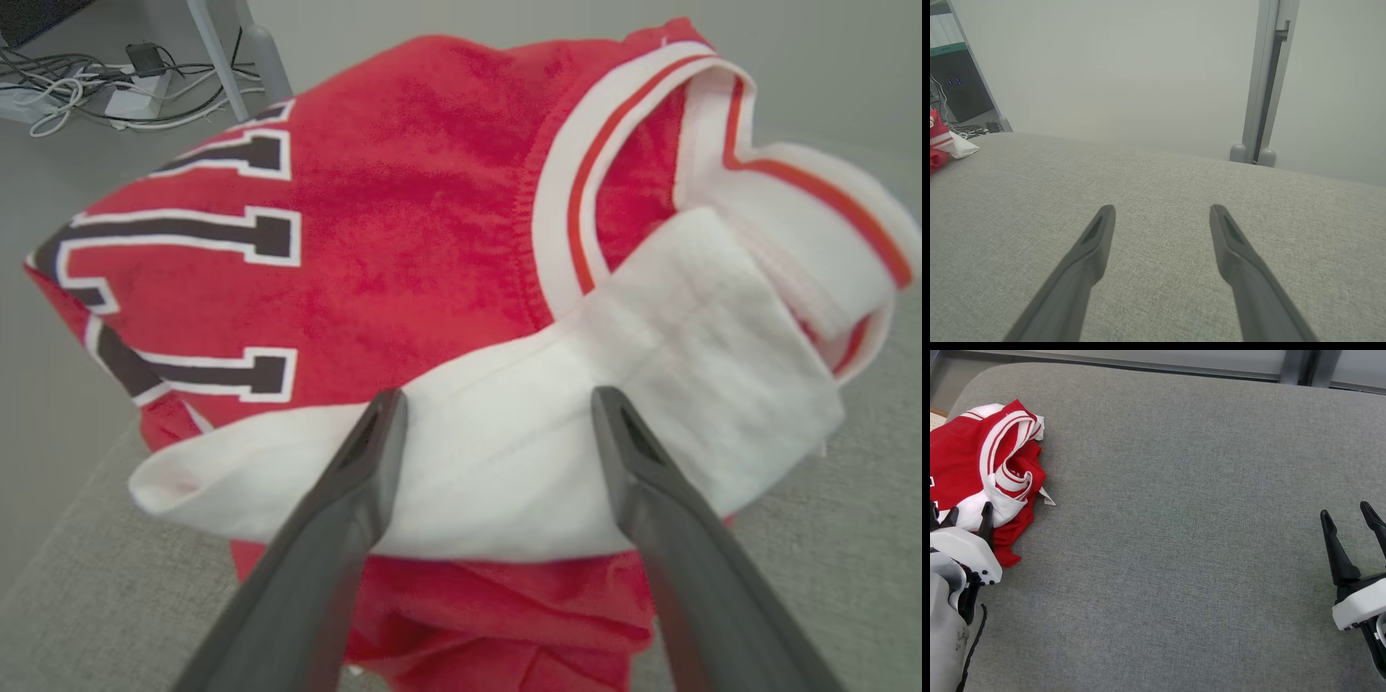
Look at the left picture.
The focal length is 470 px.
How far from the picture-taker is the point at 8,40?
4.226 feet

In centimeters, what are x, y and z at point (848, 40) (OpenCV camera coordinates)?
(39.1, -31.2, 43.0)

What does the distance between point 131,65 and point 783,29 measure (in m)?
1.330

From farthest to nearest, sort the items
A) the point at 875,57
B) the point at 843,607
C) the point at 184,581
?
1. the point at 875,57
2. the point at 184,581
3. the point at 843,607

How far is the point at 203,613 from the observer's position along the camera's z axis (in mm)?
138

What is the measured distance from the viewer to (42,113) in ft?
3.663

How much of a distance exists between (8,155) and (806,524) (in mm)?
1461

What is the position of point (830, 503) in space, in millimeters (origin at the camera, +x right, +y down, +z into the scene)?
(114, 49, 129)

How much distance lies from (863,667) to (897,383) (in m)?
0.100

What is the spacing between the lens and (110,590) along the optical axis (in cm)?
14.7

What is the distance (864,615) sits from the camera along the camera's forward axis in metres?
0.111

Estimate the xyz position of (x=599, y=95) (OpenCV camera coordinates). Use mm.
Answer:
(40, -72, 134)

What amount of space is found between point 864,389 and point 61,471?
30.99 inches

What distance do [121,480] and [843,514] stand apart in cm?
23.6

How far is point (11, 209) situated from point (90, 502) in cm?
109.8

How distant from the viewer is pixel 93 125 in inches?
42.56

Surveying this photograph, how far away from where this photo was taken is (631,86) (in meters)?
0.133

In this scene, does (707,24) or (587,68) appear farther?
(707,24)

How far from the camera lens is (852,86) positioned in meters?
0.454

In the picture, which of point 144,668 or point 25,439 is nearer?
point 144,668

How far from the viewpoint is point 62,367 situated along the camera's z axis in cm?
69.2

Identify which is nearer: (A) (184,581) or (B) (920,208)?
(A) (184,581)

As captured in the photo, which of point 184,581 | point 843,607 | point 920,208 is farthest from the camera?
point 920,208
